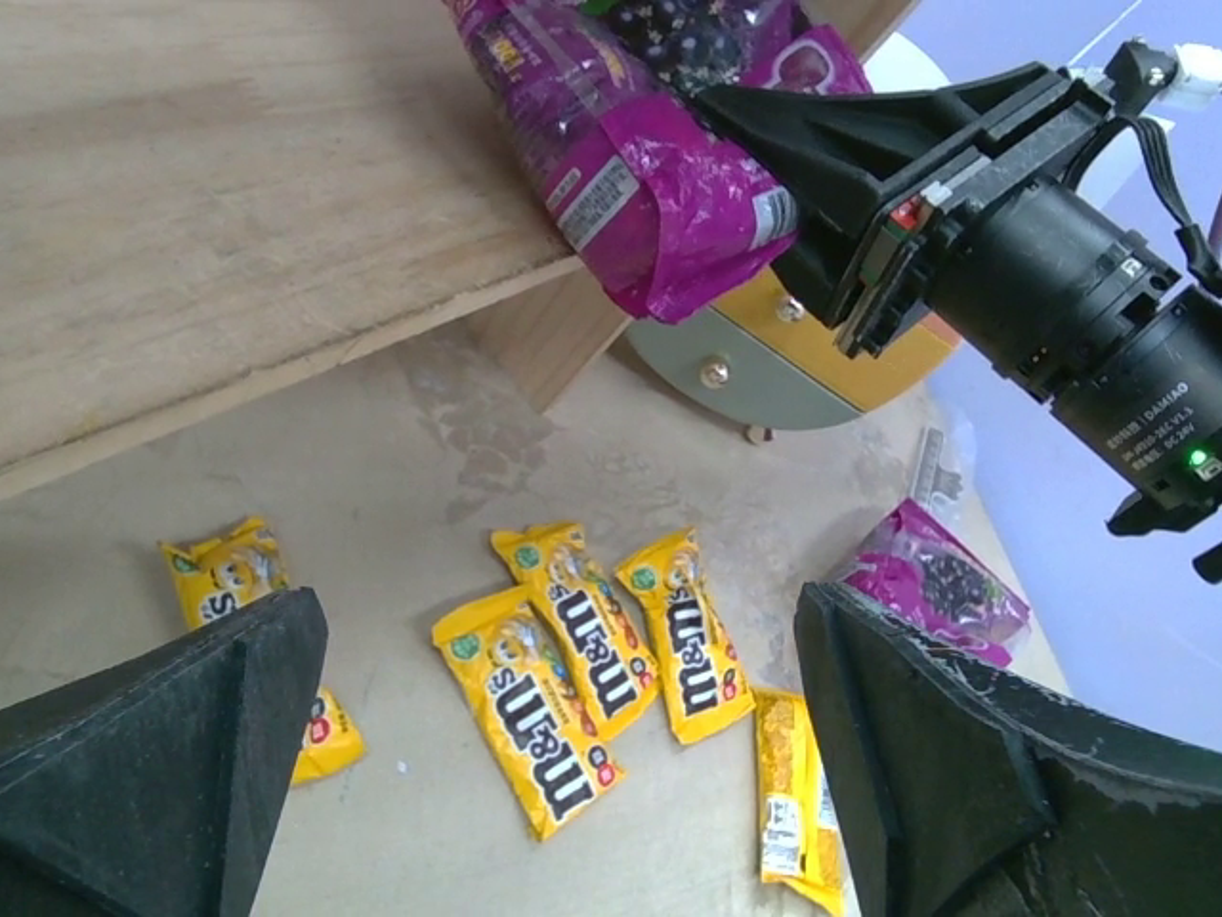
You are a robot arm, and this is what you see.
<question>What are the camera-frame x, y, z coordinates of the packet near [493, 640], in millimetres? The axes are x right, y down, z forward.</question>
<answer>[-59, 92, 436]</answer>
